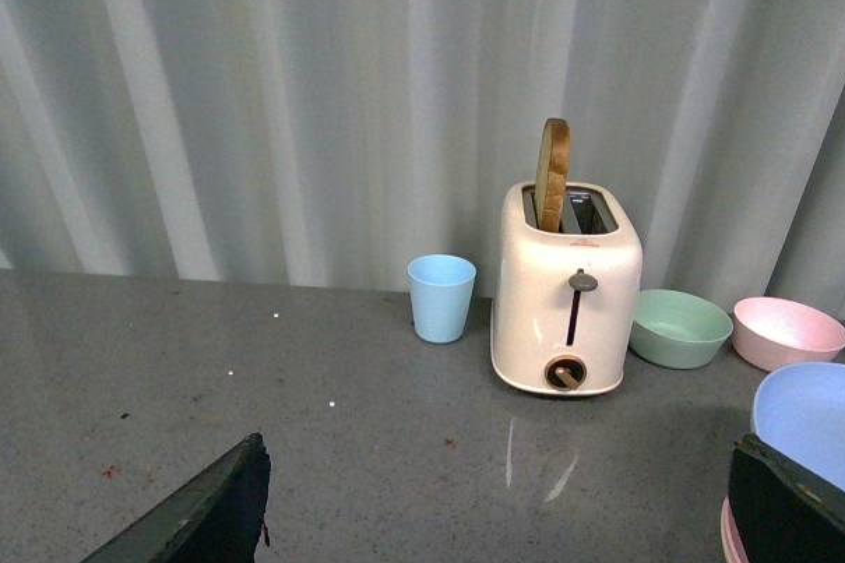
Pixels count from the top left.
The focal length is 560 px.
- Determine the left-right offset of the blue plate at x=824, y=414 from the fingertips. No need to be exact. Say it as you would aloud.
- Twenty-seven centimetres to the right
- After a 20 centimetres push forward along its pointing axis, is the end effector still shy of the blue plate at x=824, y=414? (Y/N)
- Y
